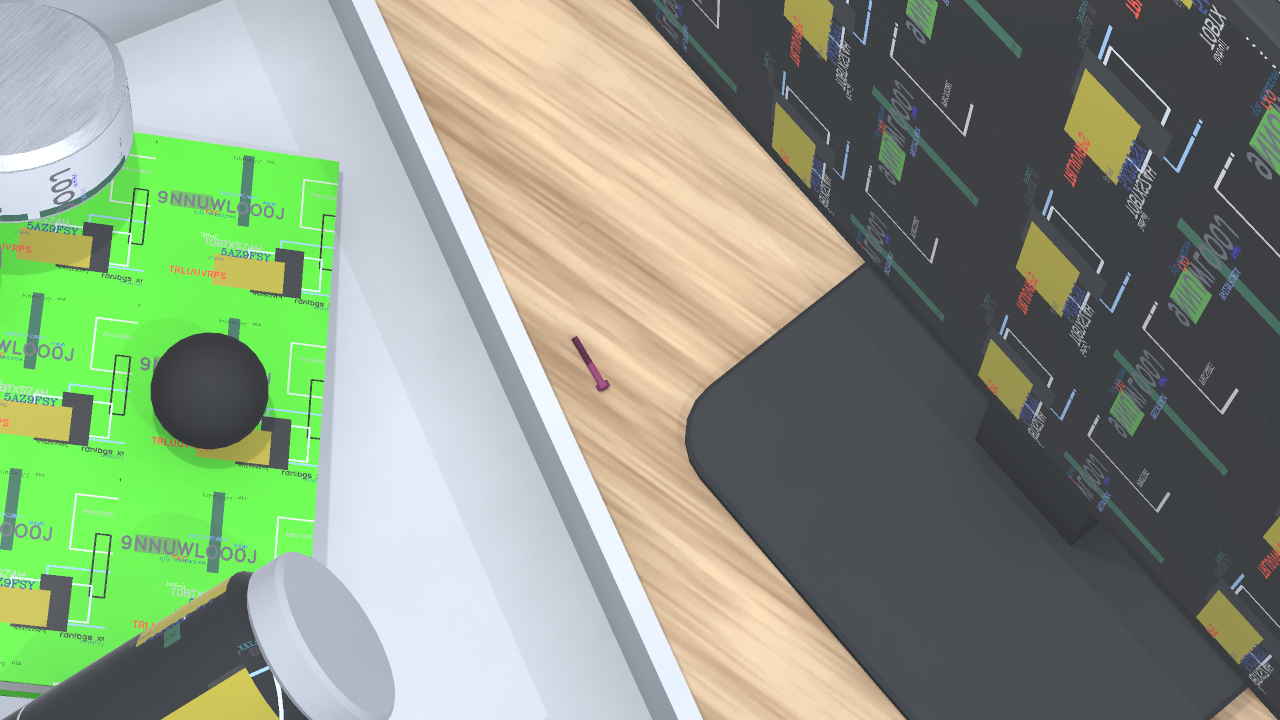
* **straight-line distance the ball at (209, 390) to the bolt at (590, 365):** 0.16 meters
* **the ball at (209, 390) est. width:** 0.04 meters
